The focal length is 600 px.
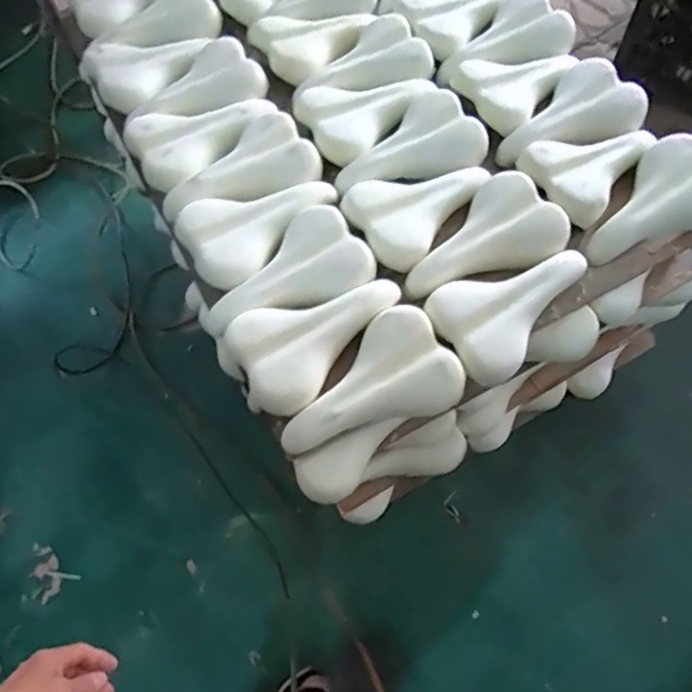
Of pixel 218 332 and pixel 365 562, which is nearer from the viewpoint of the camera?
pixel 218 332

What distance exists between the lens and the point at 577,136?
103.9 centimetres

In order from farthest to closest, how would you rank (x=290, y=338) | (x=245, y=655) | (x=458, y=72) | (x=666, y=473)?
(x=666, y=473)
(x=245, y=655)
(x=458, y=72)
(x=290, y=338)

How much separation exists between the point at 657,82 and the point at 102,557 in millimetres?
2174

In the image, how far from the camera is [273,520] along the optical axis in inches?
54.92

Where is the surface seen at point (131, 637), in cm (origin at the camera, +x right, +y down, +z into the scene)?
(-46.6, 63.1, 129.2)

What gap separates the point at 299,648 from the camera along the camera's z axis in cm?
126.7

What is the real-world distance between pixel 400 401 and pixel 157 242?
1118 millimetres

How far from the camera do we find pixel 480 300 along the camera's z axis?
86.9 cm

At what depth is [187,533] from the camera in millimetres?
1396

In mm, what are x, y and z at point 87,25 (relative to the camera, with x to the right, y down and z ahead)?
(-504, -624, 1158)

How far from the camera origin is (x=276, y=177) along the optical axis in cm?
96.8

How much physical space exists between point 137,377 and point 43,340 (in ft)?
0.95

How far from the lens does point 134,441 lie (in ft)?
4.88

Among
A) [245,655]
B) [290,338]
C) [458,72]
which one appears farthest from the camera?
[245,655]

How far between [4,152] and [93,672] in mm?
1657

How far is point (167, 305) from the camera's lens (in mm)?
1617

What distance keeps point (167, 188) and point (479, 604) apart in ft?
3.49

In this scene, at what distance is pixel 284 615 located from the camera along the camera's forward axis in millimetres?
1307

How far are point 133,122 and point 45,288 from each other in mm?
832

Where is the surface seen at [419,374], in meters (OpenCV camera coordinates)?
(0.101, 0.038, 0.816)

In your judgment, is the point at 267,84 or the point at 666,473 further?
the point at 666,473
